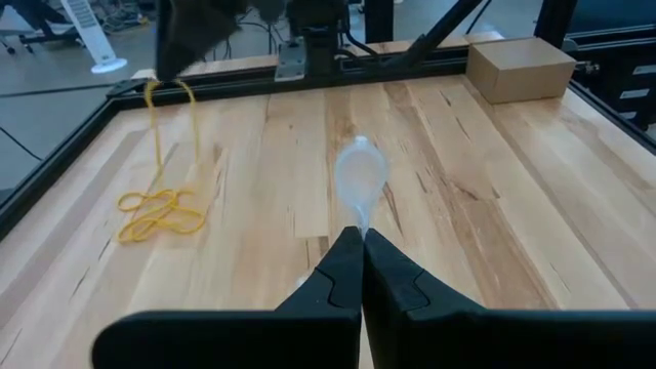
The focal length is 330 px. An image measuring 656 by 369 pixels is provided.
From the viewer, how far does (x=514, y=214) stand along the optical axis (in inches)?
12.57

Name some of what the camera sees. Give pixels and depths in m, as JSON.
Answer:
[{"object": "cardboard box", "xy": [520, 66], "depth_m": 0.437}]

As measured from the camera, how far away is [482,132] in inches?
16.65

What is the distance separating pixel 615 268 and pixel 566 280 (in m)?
0.043

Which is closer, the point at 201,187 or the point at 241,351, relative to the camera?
the point at 241,351

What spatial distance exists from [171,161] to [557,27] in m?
0.596

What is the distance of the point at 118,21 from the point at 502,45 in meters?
4.186

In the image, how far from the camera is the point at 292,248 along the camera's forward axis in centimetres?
31.4

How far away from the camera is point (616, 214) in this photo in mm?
306

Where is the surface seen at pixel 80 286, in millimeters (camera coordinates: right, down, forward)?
(-233, 92, 306)

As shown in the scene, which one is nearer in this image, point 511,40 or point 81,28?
point 511,40

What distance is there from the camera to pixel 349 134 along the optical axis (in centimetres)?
44.9

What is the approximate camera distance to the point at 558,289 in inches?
10.18

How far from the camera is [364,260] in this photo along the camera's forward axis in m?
0.082

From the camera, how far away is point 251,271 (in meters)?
0.300

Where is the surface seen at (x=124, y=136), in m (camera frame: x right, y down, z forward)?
(-0.316, -0.078, 0.505)

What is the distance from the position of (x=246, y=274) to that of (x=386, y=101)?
333 mm

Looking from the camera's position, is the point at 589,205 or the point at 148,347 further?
the point at 589,205
